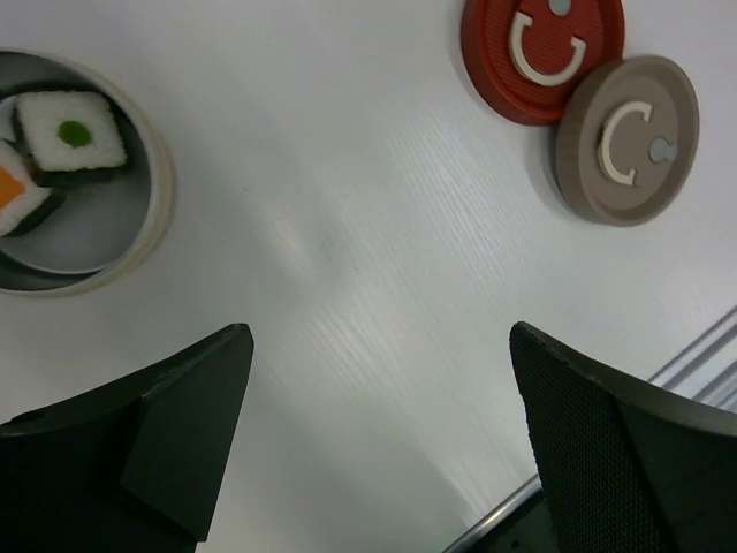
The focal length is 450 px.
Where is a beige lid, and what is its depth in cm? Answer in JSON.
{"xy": [628, 133], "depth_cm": 30.4}
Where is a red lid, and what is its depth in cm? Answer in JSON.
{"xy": [531, 51], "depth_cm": 29.4}
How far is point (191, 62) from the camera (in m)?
0.26
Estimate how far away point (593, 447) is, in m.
0.09
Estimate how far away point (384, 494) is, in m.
0.33
